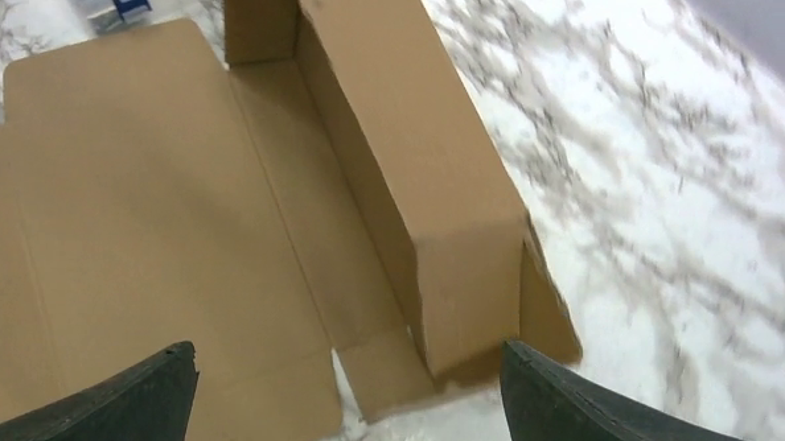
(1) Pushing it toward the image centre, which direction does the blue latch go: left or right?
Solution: right
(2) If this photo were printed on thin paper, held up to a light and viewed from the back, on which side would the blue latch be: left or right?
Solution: right
